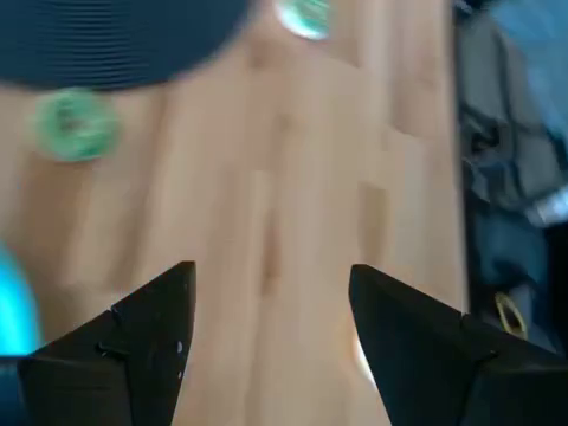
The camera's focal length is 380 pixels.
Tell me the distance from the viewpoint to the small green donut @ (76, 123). About 0.251 m from the camera.
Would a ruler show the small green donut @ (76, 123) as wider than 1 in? yes
